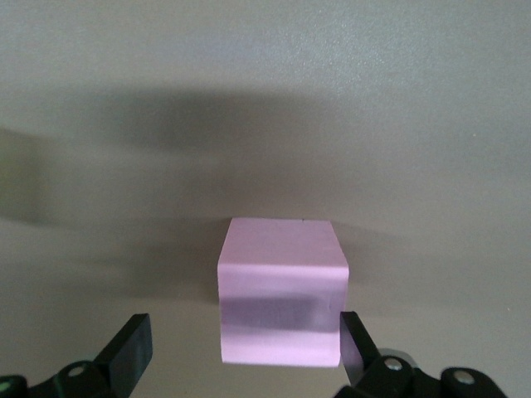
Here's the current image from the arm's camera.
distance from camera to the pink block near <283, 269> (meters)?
Depth: 0.153 meters.
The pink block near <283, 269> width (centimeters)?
6.1 centimeters
